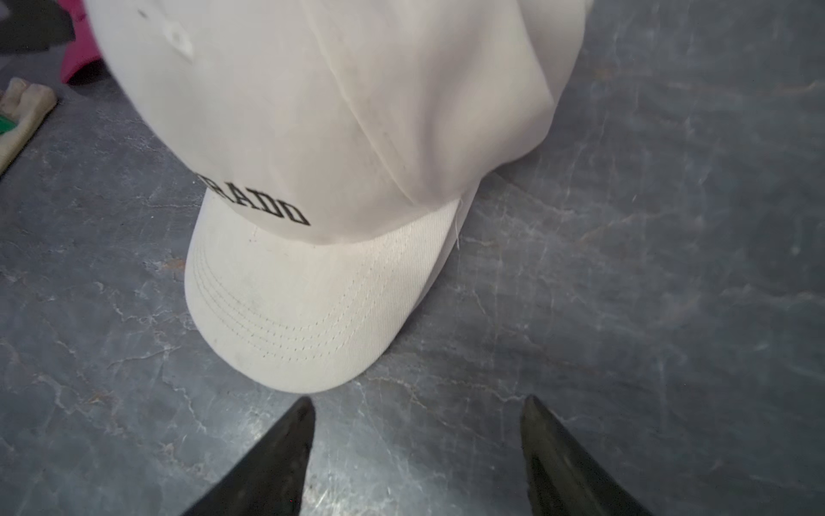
1. Left or right of the gripper: the brim near column 299, row 310?
left
2. Along the approach direction, how far is the brim near column 299, row 310 past the fingertips, in metres?
0.06
